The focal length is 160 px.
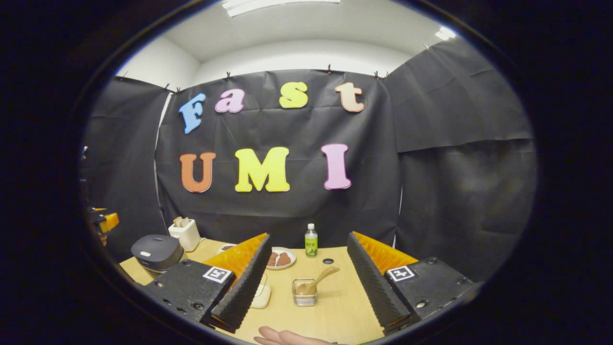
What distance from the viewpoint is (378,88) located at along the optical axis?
0.939 metres

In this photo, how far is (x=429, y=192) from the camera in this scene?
668 mm

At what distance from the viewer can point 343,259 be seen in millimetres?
650

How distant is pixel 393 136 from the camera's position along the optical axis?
3.073ft

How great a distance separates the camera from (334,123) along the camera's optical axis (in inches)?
37.38

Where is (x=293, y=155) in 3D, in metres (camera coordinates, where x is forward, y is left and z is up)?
(0.950, 0.086, 0.140)

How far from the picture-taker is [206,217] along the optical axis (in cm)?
88.6

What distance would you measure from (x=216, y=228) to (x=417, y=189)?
1.362 meters

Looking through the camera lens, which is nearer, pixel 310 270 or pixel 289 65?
pixel 310 270

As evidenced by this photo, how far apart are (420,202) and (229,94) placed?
5.225 ft

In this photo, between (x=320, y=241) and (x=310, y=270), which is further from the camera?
(x=320, y=241)

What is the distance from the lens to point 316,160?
3.096 ft

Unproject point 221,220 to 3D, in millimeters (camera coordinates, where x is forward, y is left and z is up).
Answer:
(900, 582, -347)

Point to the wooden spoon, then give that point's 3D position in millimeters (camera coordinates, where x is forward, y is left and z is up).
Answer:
[311, 286], at (360, -14, -391)

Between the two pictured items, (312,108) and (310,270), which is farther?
(312,108)

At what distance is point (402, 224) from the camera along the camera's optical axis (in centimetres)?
86.4

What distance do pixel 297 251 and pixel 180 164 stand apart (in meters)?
1.086

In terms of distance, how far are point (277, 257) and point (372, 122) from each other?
1.092 metres
